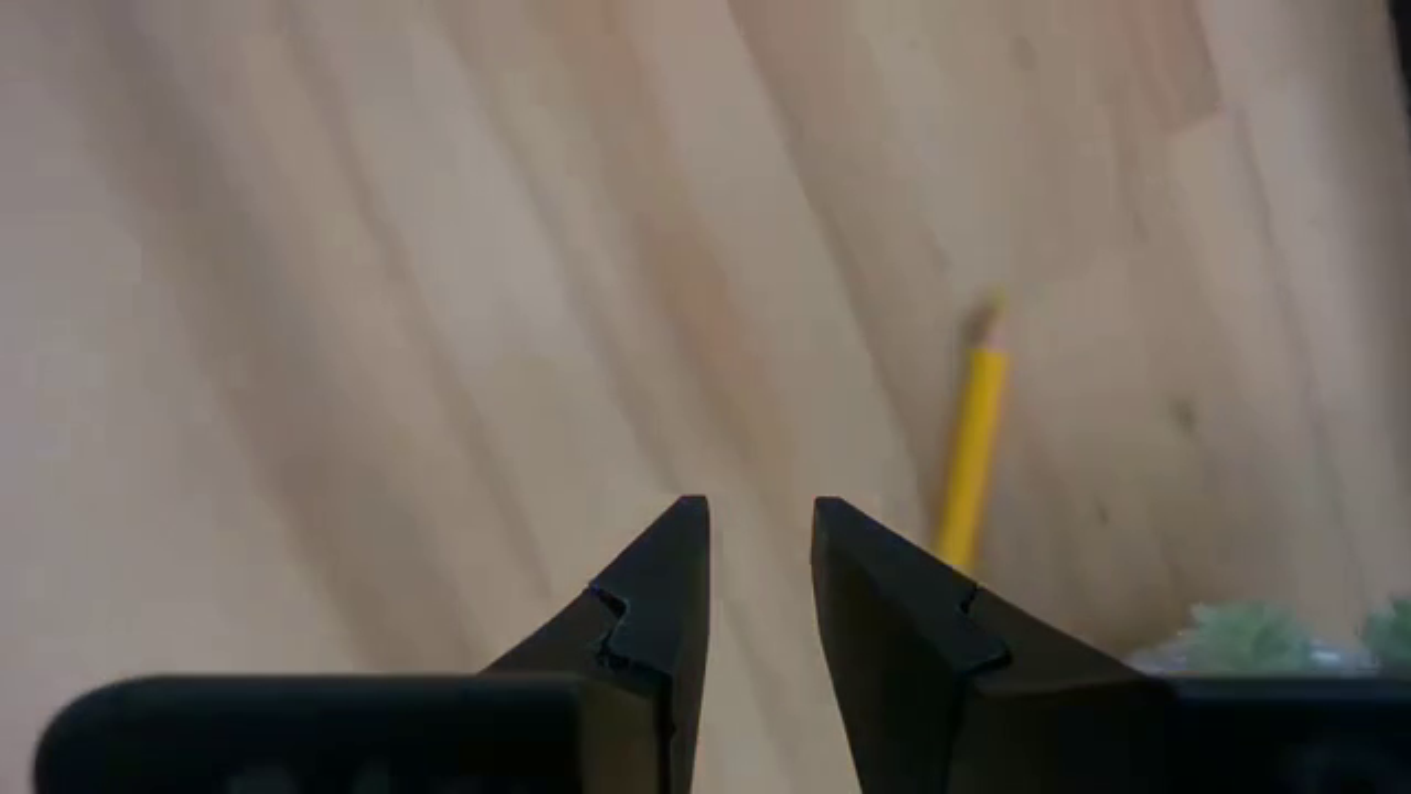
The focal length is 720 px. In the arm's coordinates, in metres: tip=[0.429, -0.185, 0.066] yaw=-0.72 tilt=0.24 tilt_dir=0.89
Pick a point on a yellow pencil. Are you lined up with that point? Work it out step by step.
Yellow pencil: pixel (968, 451)
Where the gripper would land: (746, 447)
Error right in the image ≈ 0.052 m
Error up in the image ≈ -0.001 m
Image right, in the arm's axes = (cos(yaw), sin(yaw)) = (cos(-0.72), sin(-0.72)) = (0.752, -0.659)
Image up, in the arm's axes = (-sin(yaw), cos(yaw)) = (0.659, 0.752)
Move = error right × image right + error up × image up = 0.052 × (0.752, -0.659) + (-0.001) × (0.659, 0.752) = (0.038, -0.035) m
New position = tip + move = (0.429, -0.185) + (0.038, -0.035) = (0.467, -0.220) m
Length of the move = √(0.038² + (-0.035)²) = 0.052 m
Lined up (within 0.02 m)? 0.052 ≥ 0.02, so no
